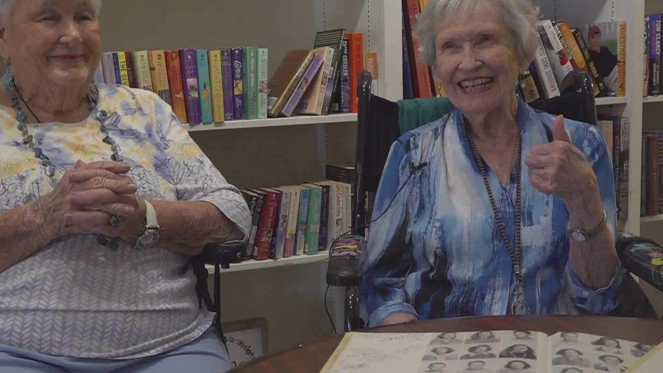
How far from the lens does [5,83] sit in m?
1.74

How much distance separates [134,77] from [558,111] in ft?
3.68

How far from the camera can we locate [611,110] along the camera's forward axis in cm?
293

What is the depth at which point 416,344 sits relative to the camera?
1.11 meters

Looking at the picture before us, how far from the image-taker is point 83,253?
1.57 meters

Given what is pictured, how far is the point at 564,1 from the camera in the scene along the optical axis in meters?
3.10

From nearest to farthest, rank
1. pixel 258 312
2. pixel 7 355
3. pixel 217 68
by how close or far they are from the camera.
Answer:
pixel 7 355, pixel 217 68, pixel 258 312

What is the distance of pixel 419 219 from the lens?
5.64 ft

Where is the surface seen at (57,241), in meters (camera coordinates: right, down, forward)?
(-0.53, 0.11, 1.55)

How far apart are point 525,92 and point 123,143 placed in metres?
1.48

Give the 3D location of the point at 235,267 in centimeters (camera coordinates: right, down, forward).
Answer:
(-28, 23, 239)

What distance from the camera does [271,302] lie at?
2862mm

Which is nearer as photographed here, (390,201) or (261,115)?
(390,201)

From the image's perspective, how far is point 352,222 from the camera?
255 centimetres

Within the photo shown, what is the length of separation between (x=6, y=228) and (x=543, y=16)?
2.27 meters

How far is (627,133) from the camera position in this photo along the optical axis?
112 inches

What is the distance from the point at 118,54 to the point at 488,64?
1027 millimetres

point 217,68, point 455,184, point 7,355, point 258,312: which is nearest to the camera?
point 7,355

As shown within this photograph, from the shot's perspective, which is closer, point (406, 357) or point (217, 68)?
point (406, 357)

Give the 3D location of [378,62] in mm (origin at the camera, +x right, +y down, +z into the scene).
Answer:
(141, -375, 2513)

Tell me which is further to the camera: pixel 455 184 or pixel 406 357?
pixel 455 184

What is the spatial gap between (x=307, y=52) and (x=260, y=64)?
0.18m

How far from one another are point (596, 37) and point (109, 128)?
180cm
